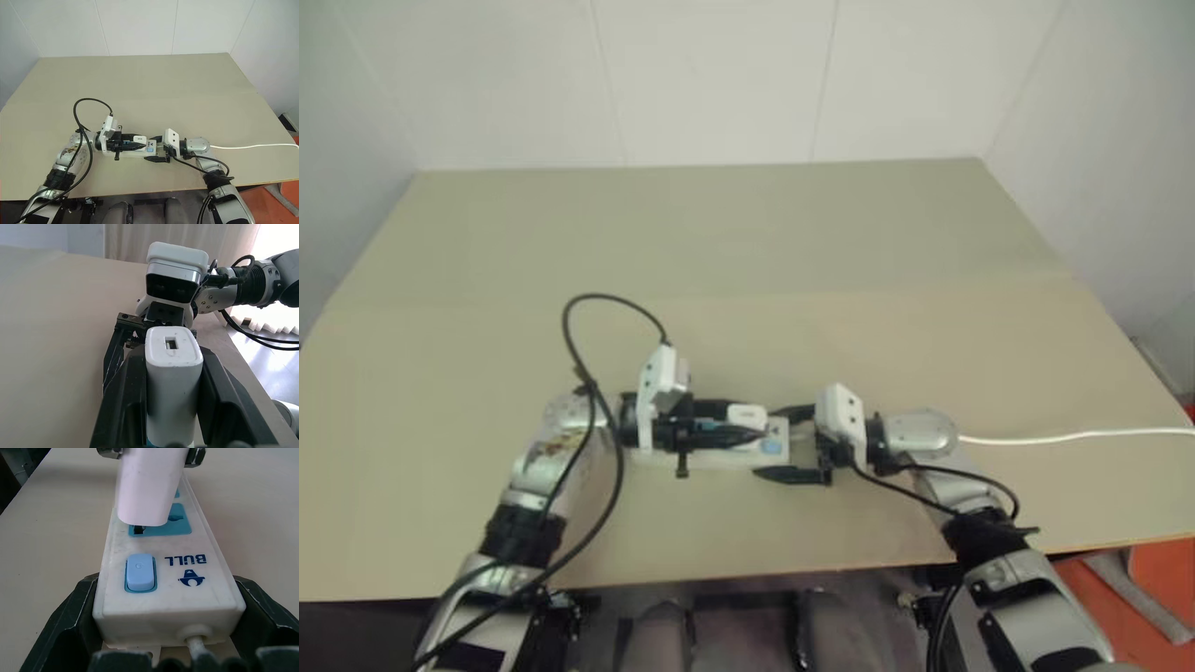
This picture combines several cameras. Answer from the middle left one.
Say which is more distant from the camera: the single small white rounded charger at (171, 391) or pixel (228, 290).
Between the single small white rounded charger at (171, 391) and pixel (228, 290), the greater distance from the camera belongs to pixel (228, 290).
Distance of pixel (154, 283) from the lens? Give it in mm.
Measured from the camera, pixel (154, 283) is 151 mm away.
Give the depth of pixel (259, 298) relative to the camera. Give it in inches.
The range from the camera to pixel (259, 298) is 10.2 in.
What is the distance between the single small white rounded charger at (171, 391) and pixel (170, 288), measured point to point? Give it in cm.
The single small white rounded charger at (171, 391) and pixel (170, 288) are 10.0 cm apart.
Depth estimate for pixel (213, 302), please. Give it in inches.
The estimated depth of pixel (213, 302) from the camera is 9.9 in.
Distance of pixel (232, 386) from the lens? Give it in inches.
The camera is separated from pixel (232, 386) by 2.5 in.
